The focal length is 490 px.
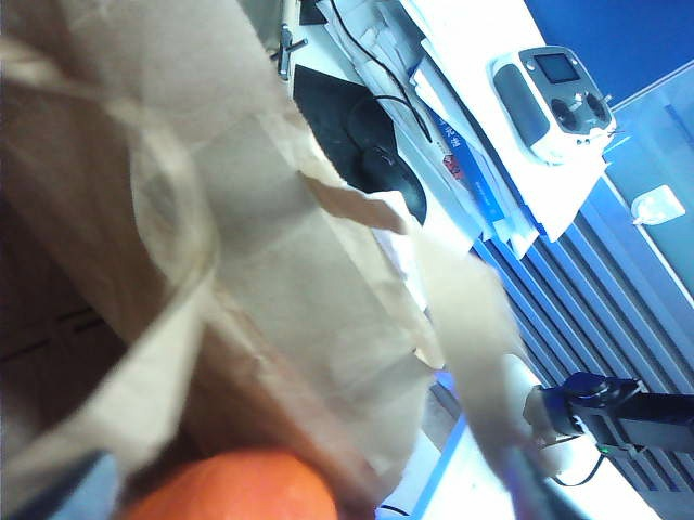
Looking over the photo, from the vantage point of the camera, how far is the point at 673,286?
2.871 feet

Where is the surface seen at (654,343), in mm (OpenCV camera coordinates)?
(575, 160, 954)

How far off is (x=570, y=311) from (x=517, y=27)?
58.8cm

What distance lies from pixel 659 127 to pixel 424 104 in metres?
0.419

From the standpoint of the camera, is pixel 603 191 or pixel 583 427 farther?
pixel 603 191

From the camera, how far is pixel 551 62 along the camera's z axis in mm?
614

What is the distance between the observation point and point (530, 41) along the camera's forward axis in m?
0.681

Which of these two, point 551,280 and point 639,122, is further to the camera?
point 551,280

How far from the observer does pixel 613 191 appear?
849 millimetres

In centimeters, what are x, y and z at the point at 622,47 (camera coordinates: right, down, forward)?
(39.6, -31.8, 73.4)

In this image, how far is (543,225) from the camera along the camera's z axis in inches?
23.80

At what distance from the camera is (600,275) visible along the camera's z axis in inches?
37.02

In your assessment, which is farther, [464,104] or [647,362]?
[647,362]

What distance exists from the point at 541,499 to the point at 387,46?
0.626 meters

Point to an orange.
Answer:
[233, 489]

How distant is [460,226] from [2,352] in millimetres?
517

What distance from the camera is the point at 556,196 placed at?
0.622m

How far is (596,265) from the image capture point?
0.932m
